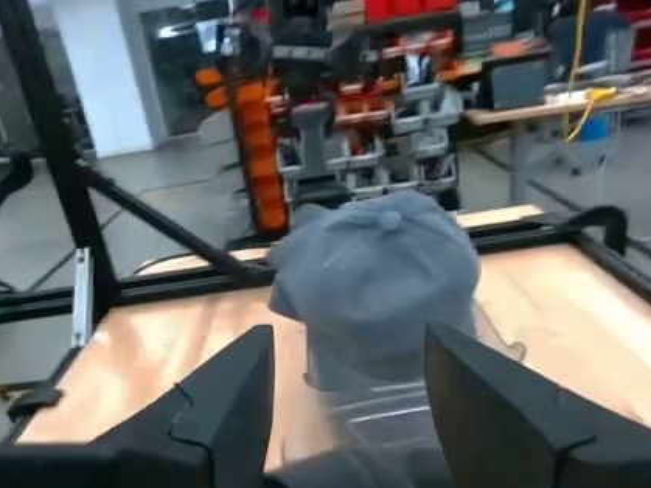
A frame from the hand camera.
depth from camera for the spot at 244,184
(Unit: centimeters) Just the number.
288
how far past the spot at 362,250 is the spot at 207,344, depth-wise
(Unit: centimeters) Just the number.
20
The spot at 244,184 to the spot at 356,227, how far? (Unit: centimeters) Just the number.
248
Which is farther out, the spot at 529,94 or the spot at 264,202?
spot at 264,202
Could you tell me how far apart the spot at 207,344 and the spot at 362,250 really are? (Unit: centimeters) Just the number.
30
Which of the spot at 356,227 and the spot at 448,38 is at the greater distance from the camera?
spot at 448,38
